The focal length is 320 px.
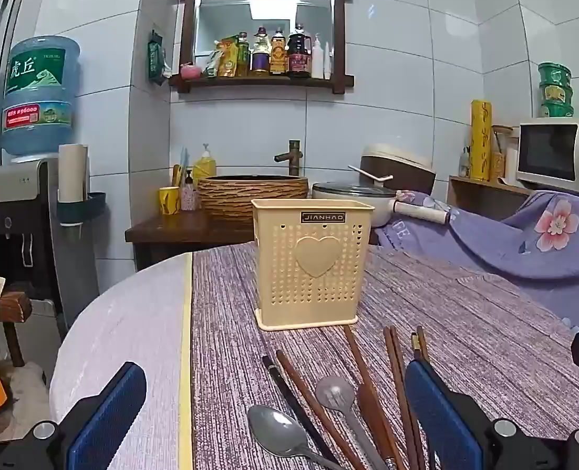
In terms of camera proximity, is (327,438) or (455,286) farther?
(455,286)

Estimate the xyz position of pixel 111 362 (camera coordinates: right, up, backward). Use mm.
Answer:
(-195, -135, -292)

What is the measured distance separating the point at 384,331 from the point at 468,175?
121.0cm

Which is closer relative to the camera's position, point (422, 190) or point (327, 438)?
point (327, 438)

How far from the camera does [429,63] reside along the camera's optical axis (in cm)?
126.7

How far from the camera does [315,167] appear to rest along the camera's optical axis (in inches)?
53.88

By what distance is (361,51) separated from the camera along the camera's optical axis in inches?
49.38

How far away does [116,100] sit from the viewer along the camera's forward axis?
0.89 meters

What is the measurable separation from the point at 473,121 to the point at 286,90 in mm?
826

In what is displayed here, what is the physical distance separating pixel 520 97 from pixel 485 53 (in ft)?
1.21

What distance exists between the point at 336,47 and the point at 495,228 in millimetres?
962

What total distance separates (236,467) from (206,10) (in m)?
1.61

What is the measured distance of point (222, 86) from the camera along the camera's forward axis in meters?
1.27

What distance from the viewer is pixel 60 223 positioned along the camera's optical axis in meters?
0.77

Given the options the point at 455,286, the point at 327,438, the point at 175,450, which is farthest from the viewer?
the point at 455,286

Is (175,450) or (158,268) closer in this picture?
(175,450)

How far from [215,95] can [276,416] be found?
1.34 metres

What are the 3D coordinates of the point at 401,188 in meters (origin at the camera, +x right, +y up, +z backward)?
(0.418, 0.181, -1.150)

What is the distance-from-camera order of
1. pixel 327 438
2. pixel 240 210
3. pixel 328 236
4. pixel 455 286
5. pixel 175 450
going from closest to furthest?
pixel 175 450
pixel 327 438
pixel 328 236
pixel 455 286
pixel 240 210

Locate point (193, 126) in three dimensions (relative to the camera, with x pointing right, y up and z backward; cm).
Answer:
(-40.9, 48.0, -130.6)

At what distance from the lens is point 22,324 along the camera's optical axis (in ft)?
2.44

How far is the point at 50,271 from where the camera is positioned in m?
0.74

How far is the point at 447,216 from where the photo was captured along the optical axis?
870 millimetres
